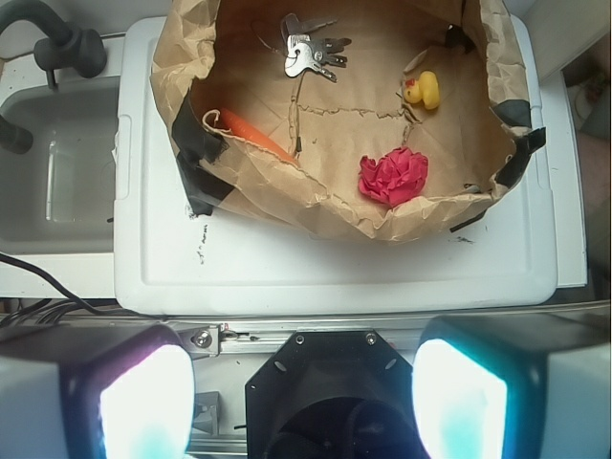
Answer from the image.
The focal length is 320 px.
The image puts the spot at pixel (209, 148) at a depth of 18.2 centimetres.
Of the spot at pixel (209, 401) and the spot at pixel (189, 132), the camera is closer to the spot at pixel (189, 132).
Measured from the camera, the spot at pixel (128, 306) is 29.3 centimetres away.
